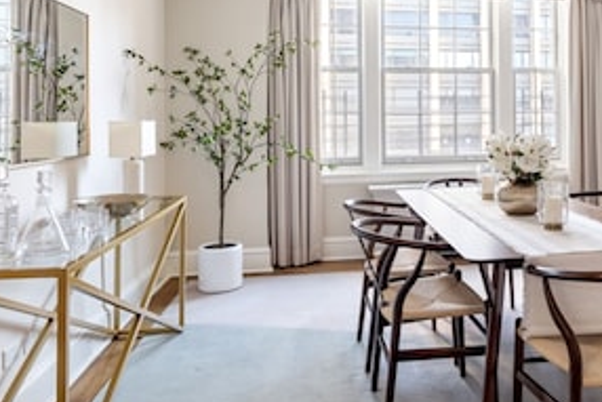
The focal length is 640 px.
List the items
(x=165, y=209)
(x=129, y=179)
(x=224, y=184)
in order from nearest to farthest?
(x=165, y=209) → (x=129, y=179) → (x=224, y=184)

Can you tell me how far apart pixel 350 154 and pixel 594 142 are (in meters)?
2.21

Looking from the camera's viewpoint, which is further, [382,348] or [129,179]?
[129,179]

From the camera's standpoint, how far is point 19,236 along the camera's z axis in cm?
242

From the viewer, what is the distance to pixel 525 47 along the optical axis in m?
5.54

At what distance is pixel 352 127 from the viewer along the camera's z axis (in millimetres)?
5667

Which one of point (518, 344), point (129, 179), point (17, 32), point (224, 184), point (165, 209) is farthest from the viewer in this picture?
point (224, 184)

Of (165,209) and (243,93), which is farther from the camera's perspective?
(243,93)

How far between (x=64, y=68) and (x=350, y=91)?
279cm

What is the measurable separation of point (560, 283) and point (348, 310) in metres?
2.23

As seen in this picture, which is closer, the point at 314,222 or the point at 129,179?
the point at 129,179

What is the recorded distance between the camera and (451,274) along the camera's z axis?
316 cm

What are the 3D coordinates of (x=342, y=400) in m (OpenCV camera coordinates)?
(0.20, 0.87, 2.96)

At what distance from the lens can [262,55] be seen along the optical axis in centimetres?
526

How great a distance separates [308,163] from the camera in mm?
5392

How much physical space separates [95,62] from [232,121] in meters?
1.49

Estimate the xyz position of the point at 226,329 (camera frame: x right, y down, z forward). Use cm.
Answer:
(-40, 73, 406)

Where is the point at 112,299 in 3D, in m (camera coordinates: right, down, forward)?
(-0.74, 0.39, 2.94)

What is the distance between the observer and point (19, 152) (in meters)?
2.88

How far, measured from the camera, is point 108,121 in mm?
4084

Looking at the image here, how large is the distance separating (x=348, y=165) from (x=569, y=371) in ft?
12.8

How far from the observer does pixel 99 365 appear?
3.73 m

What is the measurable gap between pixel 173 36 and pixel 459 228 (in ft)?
10.9
